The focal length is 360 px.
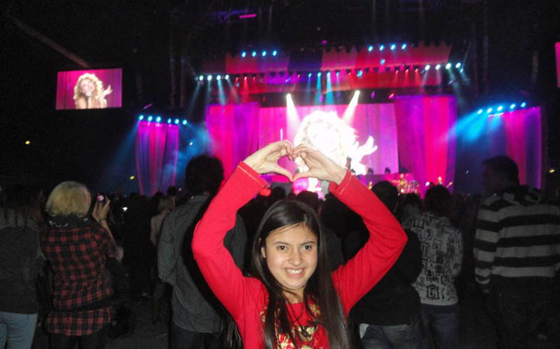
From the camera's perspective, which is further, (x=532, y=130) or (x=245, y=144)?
(x=245, y=144)

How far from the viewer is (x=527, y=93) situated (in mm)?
10375

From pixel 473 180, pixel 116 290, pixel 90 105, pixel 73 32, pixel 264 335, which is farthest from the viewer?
pixel 473 180

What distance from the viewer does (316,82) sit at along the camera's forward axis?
12.7m

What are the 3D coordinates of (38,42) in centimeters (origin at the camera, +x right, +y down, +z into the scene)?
(-697, -381, 1044)

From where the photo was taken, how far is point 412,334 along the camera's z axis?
2.50 meters

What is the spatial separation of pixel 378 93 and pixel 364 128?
143cm

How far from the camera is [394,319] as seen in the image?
8.05ft

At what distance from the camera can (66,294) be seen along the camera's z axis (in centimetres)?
241

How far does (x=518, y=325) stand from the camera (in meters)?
2.81

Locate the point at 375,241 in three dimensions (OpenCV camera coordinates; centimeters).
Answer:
(39, 27, 147)

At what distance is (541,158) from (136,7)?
12002 mm

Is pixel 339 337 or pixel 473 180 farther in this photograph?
pixel 473 180

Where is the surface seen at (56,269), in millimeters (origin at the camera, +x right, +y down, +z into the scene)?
(-1509, 641, 2438)

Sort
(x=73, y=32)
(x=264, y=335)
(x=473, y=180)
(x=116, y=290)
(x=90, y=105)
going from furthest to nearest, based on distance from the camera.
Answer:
(x=473, y=180) → (x=90, y=105) → (x=73, y=32) → (x=116, y=290) → (x=264, y=335)

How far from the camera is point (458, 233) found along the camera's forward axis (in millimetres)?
2977

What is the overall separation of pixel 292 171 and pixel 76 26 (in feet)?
24.9

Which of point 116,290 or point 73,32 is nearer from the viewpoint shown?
point 116,290

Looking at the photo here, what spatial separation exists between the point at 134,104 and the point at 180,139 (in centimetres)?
315

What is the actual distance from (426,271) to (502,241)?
0.63 meters

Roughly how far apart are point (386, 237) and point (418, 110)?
12.1 meters

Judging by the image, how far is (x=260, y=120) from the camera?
44.0ft

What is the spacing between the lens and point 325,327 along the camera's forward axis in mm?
1422
